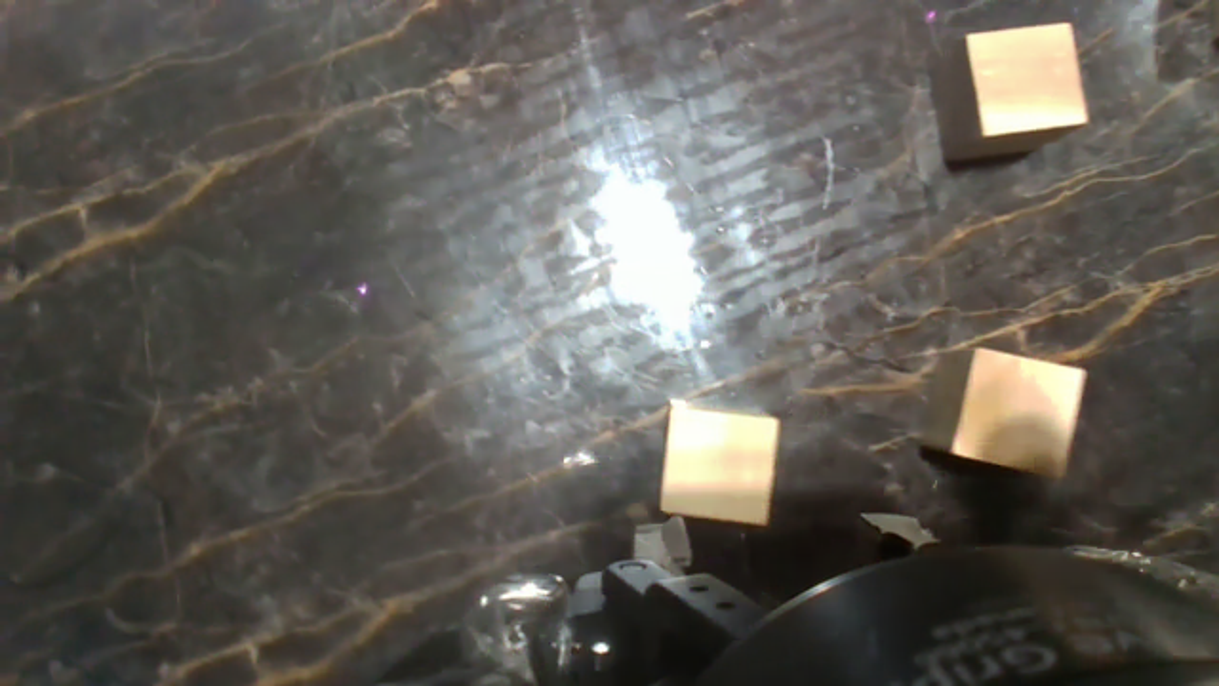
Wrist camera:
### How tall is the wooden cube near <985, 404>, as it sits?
It stands 0.030 m high.

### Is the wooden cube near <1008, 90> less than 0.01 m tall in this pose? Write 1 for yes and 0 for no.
0

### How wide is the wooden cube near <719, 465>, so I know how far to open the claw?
Roughly 0.030 m.

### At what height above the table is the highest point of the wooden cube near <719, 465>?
Its top is 0.031 m up.

